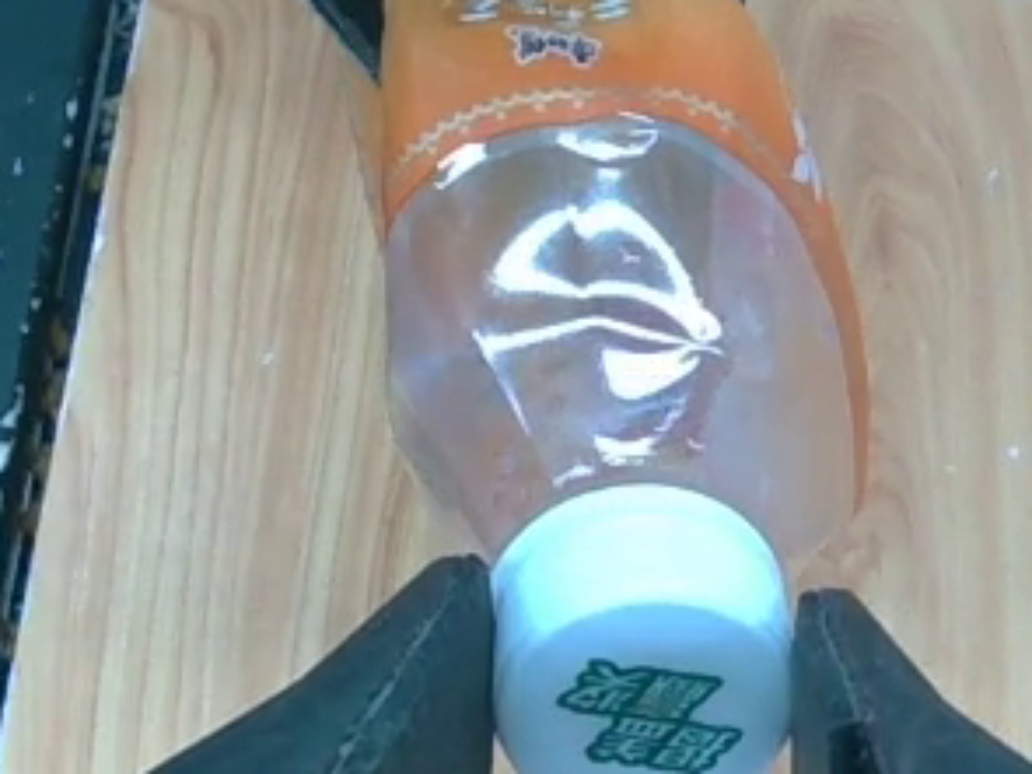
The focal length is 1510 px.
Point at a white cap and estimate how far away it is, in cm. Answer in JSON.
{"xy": [638, 593], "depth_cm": 13.7}
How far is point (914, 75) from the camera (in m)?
0.365
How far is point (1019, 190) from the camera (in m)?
0.361
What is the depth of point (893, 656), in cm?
12.0
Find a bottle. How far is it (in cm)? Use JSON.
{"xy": [627, 401], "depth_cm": 15.6}
